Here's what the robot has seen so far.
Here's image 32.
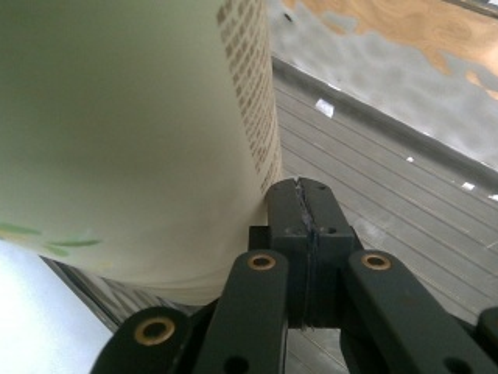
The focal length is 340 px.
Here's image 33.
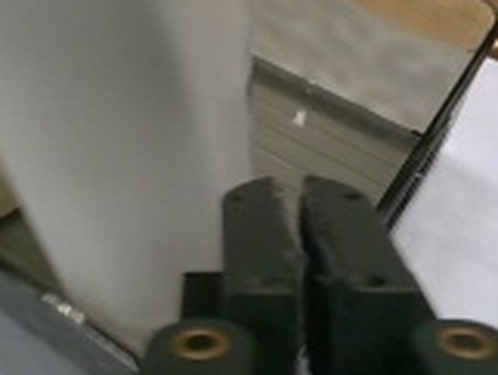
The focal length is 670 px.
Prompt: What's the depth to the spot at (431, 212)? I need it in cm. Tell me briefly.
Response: About 25.7 cm.

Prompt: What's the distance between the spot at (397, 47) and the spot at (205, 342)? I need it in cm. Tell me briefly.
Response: They're about 19.9 cm apart.

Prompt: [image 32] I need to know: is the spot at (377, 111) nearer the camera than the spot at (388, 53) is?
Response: No

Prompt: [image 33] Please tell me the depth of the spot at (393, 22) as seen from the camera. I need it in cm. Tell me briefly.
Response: I'd say 24.3 cm.

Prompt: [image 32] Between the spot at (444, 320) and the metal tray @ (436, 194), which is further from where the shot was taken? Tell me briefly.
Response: That's the metal tray @ (436, 194).

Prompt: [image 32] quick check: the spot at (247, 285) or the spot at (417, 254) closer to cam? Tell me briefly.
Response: Looks like the spot at (247, 285).

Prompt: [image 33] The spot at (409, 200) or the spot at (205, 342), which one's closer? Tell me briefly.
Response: It's the spot at (205, 342).

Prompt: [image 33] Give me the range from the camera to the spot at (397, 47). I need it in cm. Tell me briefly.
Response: That's 25.0 cm.

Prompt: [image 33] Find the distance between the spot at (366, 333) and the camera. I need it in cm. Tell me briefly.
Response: I'd estimate 7.7 cm.

